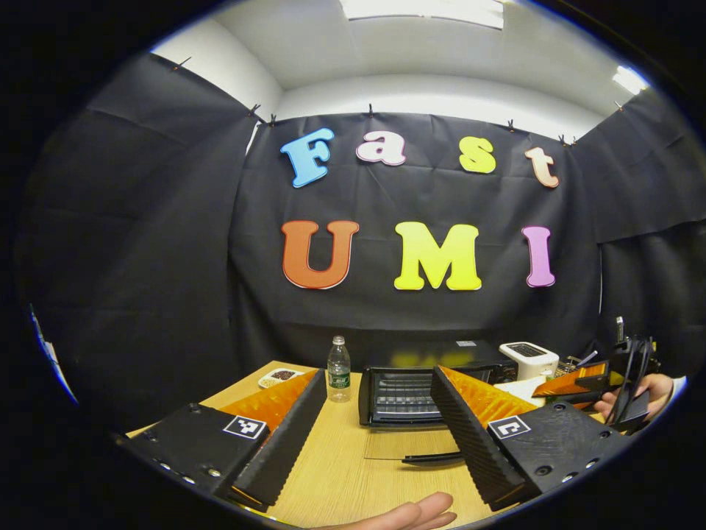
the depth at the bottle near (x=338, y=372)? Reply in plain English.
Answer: It's about 0.527 metres away.
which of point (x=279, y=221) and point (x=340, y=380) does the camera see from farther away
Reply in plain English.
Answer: Point (x=279, y=221), it's more distant.
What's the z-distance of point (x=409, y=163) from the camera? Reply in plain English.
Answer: Roughly 0.923 metres.
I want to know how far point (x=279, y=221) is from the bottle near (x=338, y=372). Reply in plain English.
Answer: Best guess: 0.677 metres.
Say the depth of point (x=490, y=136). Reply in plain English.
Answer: The camera is 0.874 metres from point (x=490, y=136).
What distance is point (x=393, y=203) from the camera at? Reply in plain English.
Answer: It's 0.903 metres away.
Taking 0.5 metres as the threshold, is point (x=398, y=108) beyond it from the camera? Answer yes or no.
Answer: Yes.
